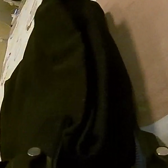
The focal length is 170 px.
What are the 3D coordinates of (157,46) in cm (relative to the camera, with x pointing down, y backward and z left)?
(-2.7, -11.4, -5.3)

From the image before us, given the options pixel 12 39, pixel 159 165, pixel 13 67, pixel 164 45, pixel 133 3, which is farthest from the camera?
pixel 12 39

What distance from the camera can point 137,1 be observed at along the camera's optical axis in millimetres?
143

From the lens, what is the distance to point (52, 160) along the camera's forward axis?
0.077 m

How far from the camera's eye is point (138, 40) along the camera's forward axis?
0.132 m

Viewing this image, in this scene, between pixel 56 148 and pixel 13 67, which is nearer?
pixel 56 148

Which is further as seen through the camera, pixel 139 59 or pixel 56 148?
pixel 139 59

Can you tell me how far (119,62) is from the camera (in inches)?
5.16

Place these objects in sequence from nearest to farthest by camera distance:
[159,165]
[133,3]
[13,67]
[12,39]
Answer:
[159,165]
[133,3]
[13,67]
[12,39]

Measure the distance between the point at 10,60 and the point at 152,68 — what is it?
1.082m

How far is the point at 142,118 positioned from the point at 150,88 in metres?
0.021

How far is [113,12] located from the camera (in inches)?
6.84

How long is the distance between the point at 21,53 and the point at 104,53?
25.73 inches

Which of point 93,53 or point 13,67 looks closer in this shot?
point 93,53

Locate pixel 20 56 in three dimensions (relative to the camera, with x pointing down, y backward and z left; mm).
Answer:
(-115, -701, 271)

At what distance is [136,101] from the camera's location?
120 millimetres

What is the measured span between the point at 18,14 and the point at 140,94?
7.164ft

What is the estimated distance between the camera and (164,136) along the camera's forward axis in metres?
0.094

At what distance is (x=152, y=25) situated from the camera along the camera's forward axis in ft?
0.400

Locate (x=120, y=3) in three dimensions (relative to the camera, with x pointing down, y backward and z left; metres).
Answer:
(-0.085, -0.166, -0.038)

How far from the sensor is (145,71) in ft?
0.391

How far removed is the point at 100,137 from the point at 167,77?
5.7cm

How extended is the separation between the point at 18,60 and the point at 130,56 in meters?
0.704
